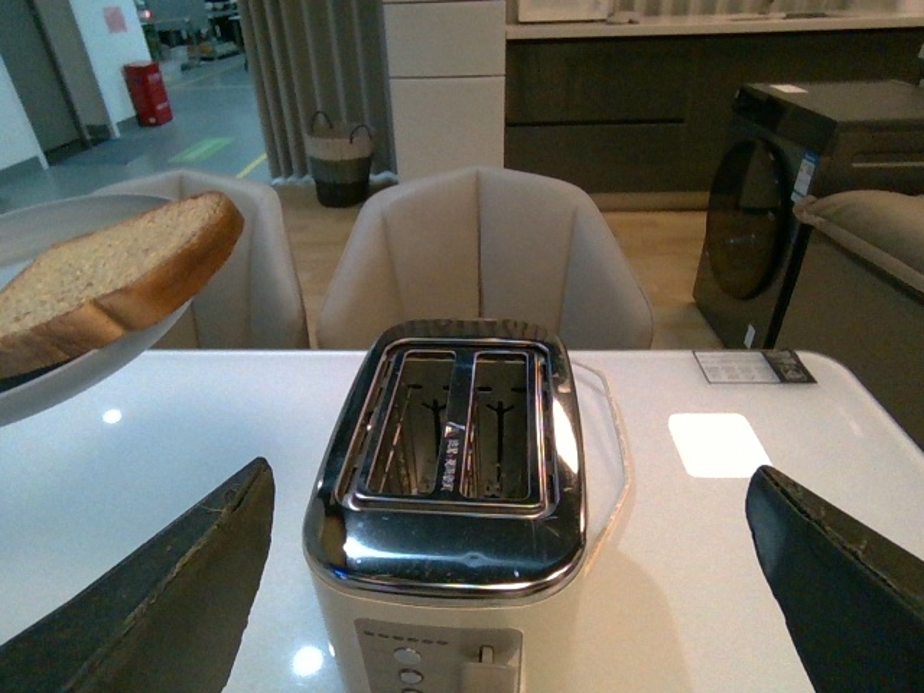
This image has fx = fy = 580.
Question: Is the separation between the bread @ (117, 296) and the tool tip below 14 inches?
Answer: yes

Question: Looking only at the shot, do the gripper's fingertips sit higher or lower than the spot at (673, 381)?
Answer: lower

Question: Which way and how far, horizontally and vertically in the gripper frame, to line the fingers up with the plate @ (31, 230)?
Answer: left by 11.2 inches / down by 1.8 inches

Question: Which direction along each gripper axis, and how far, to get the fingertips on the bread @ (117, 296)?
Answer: left by 5.8 inches / down by 1.0 inches / forward by 5.3 inches

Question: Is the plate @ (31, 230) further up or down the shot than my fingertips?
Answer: up

